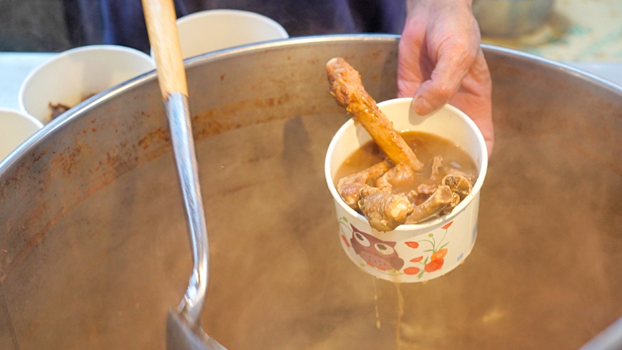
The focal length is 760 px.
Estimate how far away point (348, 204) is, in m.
0.51
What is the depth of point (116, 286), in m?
0.60
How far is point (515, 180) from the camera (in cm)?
65.1
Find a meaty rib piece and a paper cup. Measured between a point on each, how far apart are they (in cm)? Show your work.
Meaty rib piece: pixel (368, 112), depth ≈ 52.4 cm
Paper cup: pixel (417, 239), depth ≈ 50.4 cm
Gap in the image plane ≈ 9.2 cm
Depth gap = 52.4 - 50.4 = 2.0 cm
Total distance = √(gap in the image plane² + depth gap²) = √(9.2² + 2.0²) = 9.4 cm
